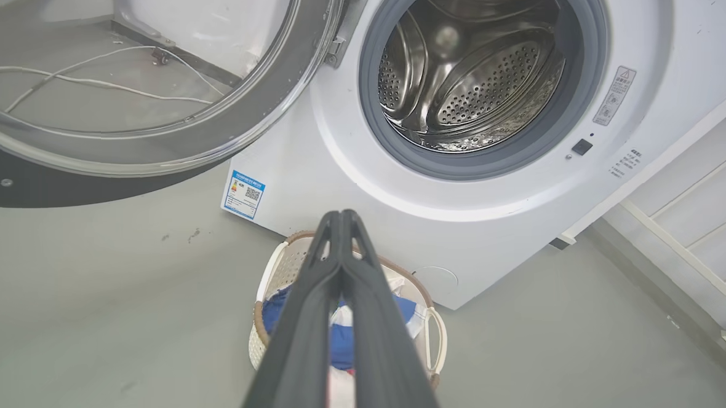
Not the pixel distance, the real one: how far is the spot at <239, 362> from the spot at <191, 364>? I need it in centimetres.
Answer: 7.1
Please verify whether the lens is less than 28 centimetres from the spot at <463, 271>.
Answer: no
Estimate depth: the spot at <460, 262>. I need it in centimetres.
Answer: 64.0
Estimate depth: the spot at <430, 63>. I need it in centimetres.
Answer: 77.5
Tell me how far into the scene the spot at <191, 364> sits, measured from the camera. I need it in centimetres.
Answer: 45.0
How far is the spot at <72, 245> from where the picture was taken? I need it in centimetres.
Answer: 48.5
